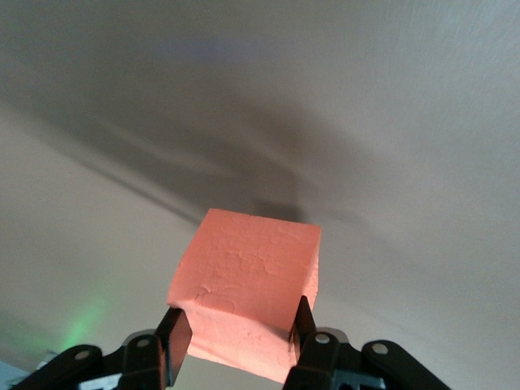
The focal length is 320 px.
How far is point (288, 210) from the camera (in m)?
0.212
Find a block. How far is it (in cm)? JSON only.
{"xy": [246, 268], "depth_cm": 15.1}
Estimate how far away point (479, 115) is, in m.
0.148
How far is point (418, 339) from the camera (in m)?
0.266
